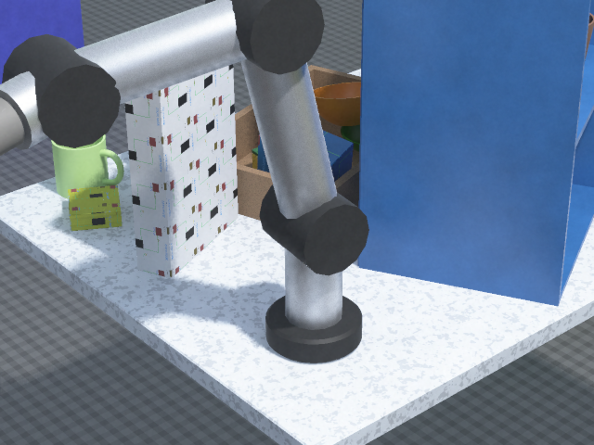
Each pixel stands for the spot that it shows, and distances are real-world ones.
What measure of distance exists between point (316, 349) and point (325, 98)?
57.9 cm

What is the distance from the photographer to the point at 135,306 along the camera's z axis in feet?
5.853

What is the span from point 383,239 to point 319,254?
9.83 inches

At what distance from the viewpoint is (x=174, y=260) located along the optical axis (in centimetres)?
183.7

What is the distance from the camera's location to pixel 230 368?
1662mm

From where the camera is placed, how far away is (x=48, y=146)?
3996 millimetres

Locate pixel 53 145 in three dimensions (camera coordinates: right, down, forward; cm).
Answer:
(-36.1, -11.5, 201.5)

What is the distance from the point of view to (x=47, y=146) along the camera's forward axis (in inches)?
157.53

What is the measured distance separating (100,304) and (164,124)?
0.883ft

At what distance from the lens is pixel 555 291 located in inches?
69.55

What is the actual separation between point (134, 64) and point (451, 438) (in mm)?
1589

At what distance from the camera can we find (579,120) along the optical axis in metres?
1.721

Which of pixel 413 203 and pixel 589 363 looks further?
pixel 589 363

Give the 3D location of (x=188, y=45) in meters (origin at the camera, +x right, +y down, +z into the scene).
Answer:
(-0.114, -0.186, 1.428)

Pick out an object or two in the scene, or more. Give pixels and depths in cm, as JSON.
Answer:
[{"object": "bowl", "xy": [340, 108], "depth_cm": 211.3}, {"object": "box", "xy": [182, 169], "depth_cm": 180.2}]

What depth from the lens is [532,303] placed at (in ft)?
5.847

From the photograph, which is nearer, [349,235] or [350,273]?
[349,235]

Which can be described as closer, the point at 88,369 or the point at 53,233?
the point at 53,233
